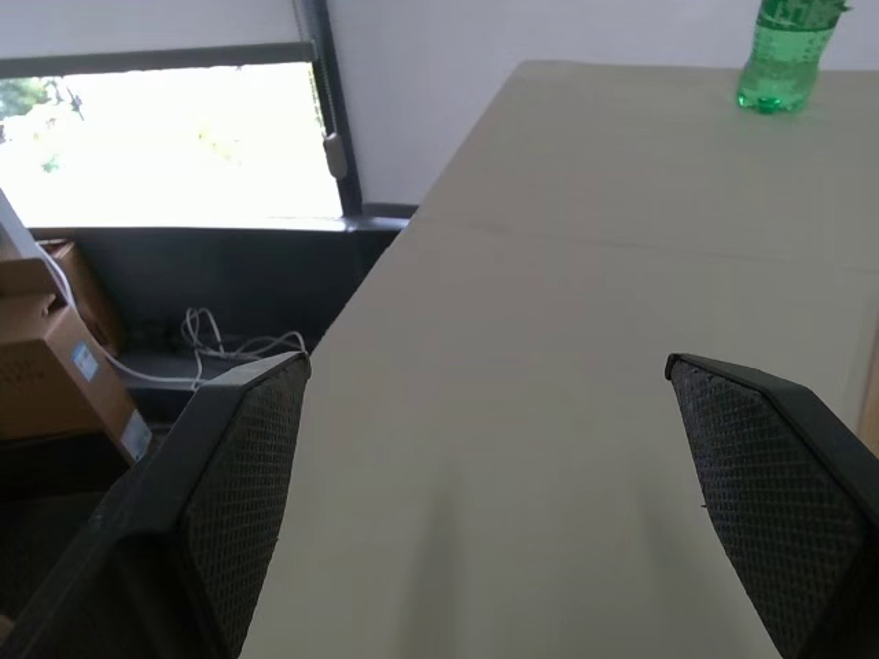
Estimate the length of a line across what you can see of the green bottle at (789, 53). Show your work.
Real size ≈ 5.4 cm
Edge pixels: (754, 43), (818, 61)
Size in pixels = √((818 - 754)² + (61 - 43)²) = 66 px
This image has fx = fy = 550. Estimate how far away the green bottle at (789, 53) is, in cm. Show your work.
Distance from the camera = focal length × real size / size in pixels = 550 × 5.4 / 66 = 45.0 cm
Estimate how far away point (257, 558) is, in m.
0.073
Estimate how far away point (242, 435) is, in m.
0.070
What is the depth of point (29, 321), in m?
0.959
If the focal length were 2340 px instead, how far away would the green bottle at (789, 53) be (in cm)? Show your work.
Distance from the camera = focal length × real size / size in pixels = 2340 × 5.4 / 66 = 191.5 cm
